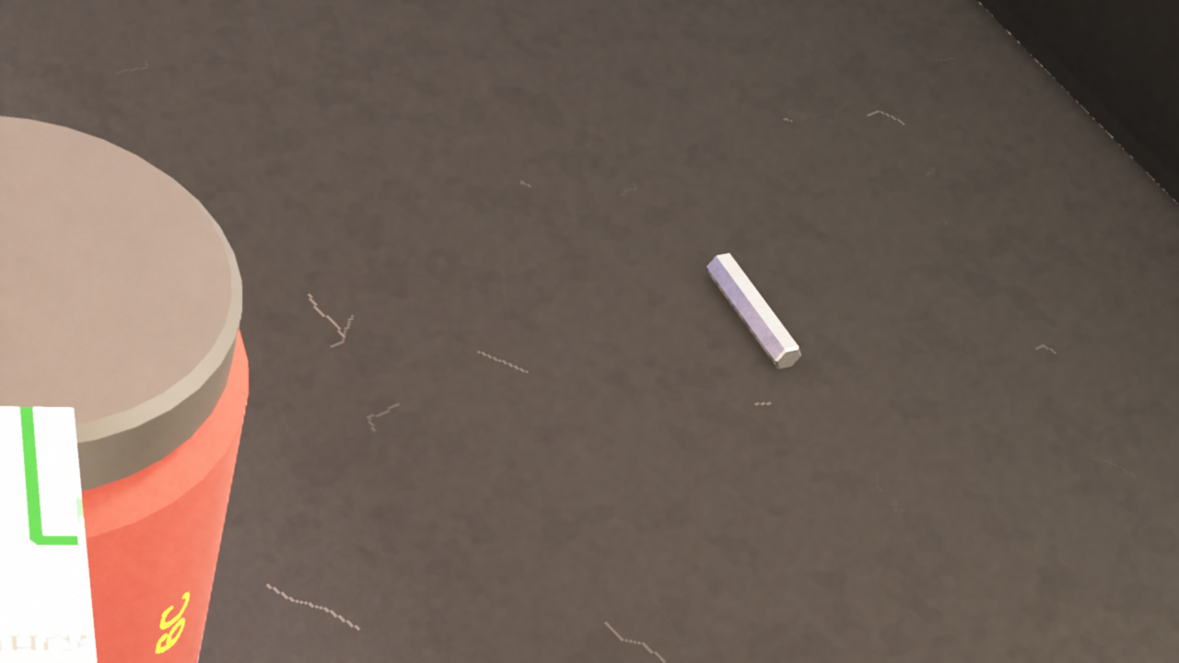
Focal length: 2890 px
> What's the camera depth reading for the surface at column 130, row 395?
44.1 cm
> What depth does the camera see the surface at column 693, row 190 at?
68.2 cm
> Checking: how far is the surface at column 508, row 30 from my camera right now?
71.3 cm
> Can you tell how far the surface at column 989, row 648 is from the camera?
59.2 cm
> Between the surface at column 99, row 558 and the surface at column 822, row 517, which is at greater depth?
the surface at column 822, row 517
